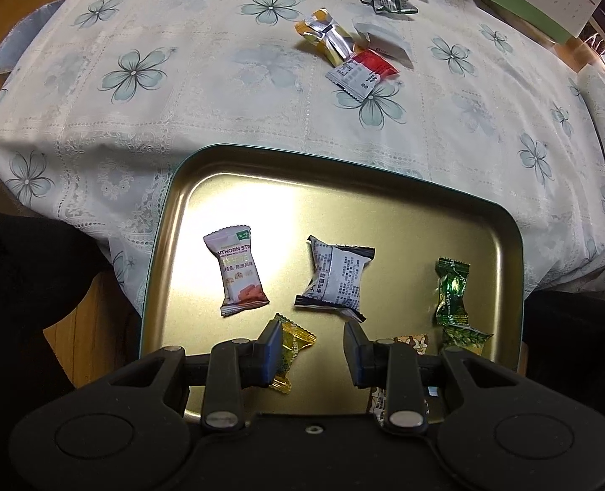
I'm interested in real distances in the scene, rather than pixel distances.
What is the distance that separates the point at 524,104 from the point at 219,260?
476 mm

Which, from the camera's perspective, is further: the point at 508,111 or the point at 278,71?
the point at 508,111

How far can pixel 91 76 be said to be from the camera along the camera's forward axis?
0.829ft

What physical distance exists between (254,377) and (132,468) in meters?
0.063

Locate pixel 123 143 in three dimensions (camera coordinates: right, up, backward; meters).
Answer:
(-0.167, 0.095, -0.246)

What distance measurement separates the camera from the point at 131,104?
253 millimetres

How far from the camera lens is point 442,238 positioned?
0.266m

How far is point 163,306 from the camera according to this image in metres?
0.216

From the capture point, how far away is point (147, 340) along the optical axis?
0.196 metres

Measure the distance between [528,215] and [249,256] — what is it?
1.055 ft

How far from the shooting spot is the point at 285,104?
0.278 m

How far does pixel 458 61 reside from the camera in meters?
0.345

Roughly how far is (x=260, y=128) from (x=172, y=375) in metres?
0.236

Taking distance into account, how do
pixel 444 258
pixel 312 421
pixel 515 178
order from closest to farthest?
pixel 312 421
pixel 444 258
pixel 515 178

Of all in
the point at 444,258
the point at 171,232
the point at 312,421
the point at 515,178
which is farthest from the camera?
the point at 515,178

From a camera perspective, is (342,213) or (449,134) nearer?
(342,213)

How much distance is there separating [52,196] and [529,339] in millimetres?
618

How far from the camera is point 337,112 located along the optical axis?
0.284 m

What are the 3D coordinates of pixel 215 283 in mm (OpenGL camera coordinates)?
(-66, -28, -229)

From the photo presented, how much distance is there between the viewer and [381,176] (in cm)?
24.2

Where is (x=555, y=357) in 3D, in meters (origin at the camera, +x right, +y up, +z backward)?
(0.316, -0.139, -0.278)

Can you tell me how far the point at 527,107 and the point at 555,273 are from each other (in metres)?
0.255

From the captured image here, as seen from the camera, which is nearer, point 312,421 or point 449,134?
point 312,421
